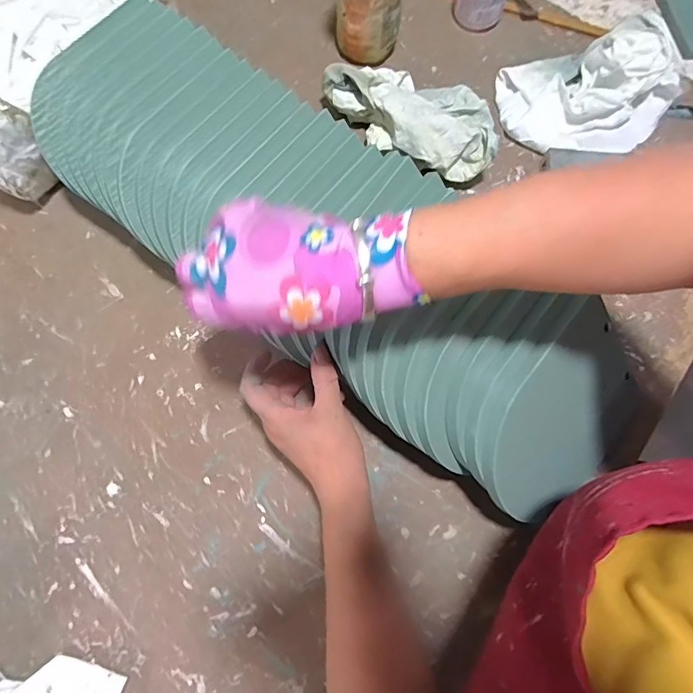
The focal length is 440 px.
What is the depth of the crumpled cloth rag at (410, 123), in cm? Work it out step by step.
Opposite edges: (323, 72), (497, 151)
Actual span: about 20.2 cm
Apparent span = sqrt((497 - 323)^2 + (151 - 72)^2) = 191 px
Depth = focal length * actual span / apparent span = 440 * 20.2 / 191 = 46.5 cm
